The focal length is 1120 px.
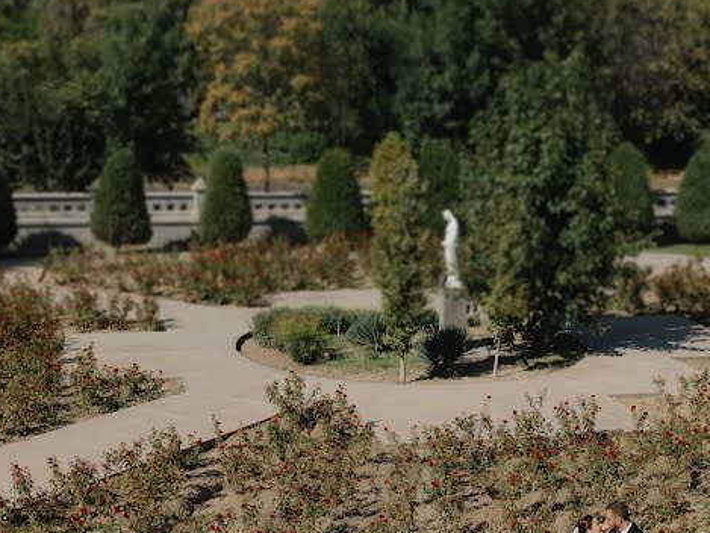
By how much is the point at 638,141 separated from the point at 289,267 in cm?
3007

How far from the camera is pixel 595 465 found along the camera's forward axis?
11089 millimetres

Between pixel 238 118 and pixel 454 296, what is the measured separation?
22151 millimetres

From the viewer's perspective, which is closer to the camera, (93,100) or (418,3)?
(93,100)

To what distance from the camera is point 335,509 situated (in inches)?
428

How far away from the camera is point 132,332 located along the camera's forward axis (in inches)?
777

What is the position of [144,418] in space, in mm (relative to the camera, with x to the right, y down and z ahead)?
(-2592, 1879, 13849)

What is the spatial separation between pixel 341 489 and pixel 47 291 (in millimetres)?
11463

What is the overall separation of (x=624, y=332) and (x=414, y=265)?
5763 mm

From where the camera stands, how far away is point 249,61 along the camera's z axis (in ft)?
123

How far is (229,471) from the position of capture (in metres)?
11.4

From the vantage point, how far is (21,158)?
3751 cm

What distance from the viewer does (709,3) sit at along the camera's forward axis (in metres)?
40.6

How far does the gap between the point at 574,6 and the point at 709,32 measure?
5.27m

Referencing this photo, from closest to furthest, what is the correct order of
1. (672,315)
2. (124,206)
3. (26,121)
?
(672,315) → (124,206) → (26,121)

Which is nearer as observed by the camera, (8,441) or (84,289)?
(8,441)

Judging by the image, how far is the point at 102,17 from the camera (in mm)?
52617

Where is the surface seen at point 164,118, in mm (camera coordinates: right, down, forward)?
(-6710, -5182, 40160)

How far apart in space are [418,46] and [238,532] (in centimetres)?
3021

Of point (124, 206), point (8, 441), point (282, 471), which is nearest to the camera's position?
point (282, 471)

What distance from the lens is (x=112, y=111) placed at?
3916 centimetres

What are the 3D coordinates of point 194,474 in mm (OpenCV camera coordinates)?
(-1695, 2201, 11816)

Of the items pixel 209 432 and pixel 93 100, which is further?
pixel 93 100
